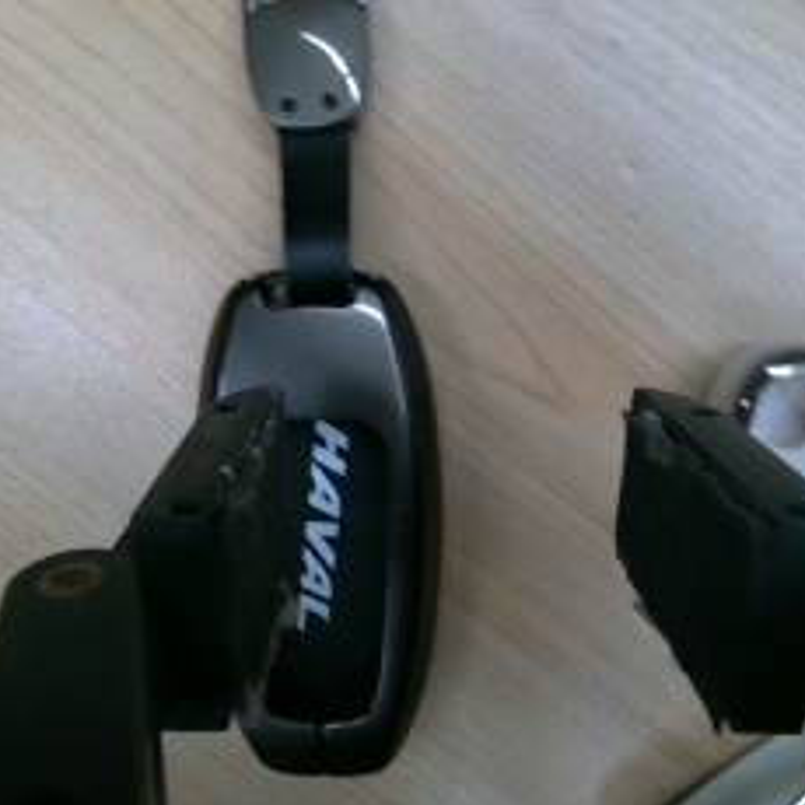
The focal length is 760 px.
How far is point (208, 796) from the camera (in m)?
0.15
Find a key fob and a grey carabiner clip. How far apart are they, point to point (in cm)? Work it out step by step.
Key fob: at (327, 719), depth ≈ 13.0 cm
Grey carabiner clip: at (299, 64), depth ≈ 12.5 cm
Offset across the image ≈ 11.0 cm
Depth offset = 13.0 - 12.5 = 0.5 cm
Straight-line distance = √(offset across the image² + depth offset²) = √(11.0² + 0.5²) = 11.0 cm
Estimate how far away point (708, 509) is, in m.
0.08
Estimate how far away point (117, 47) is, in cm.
13.4
